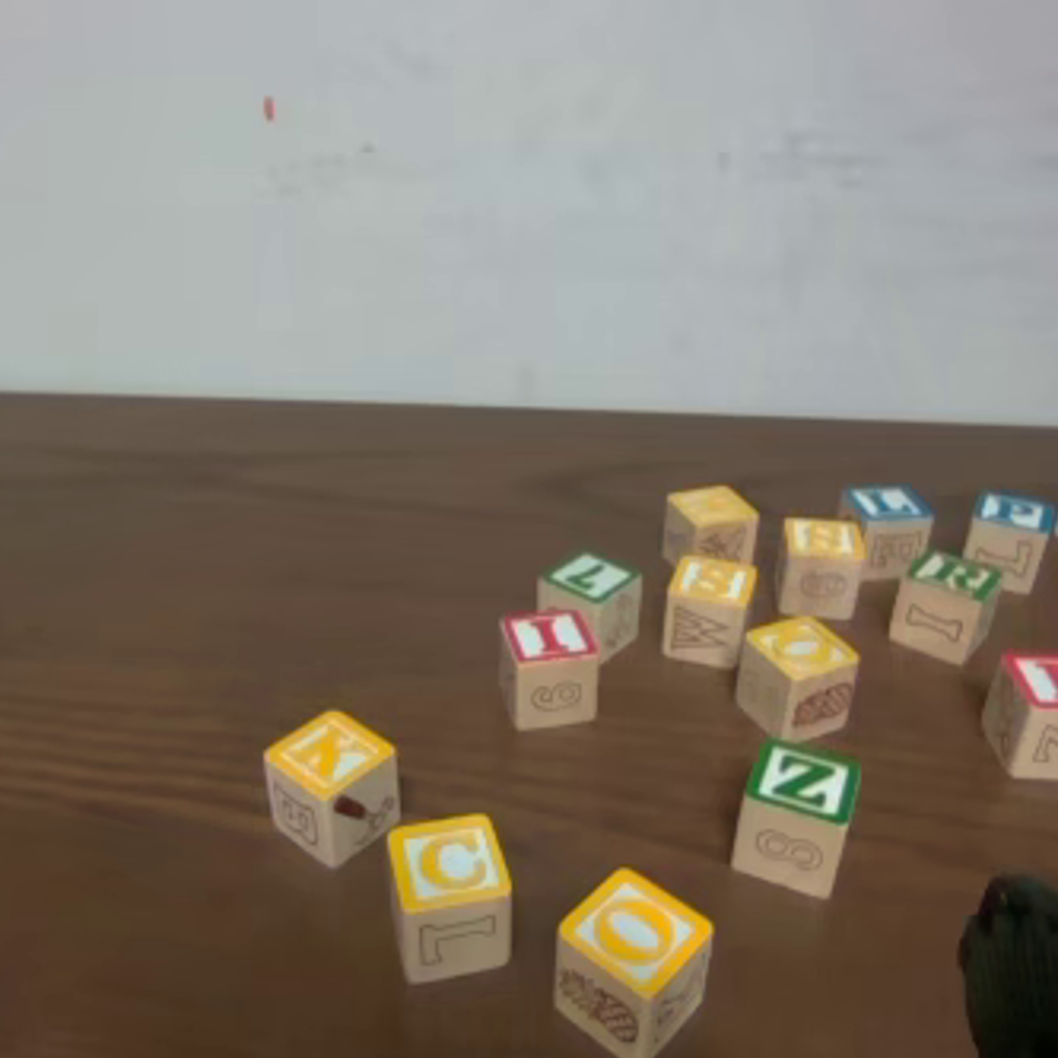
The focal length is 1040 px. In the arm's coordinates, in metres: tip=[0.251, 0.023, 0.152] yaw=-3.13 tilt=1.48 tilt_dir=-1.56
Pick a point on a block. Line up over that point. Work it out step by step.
Block: at (633, 935)
Spot straight below the gripper: below the image
Gap right in the image ≈ 0.043 m
Gap up in the image ≈ 0.110 m
Image right, in the arm's axes = (cos(yaw), sin(yaw)) = (cos(-3.13), sin(-3.13)) = (-1.000, -0.012)
Image up, in the arm's axes = (-sin(yaw), cos(yaw)) = (0.012, -1.000)
Move = gap right × image right + gap up × image up = 0.043 × (-1.000, -0.012) + 0.110 × (0.012, -1.000) = (-0.042, -0.111) m
Target = tip + move = (0.251, 0.023) + (-0.042, -0.111) = (0.209, -0.088) m
Distance to move = √((-0.042)² + (-0.111)²) = 0.119 m
Lined up before the move (within 0.02 m)? 0.119 ≥ 0.02, so no
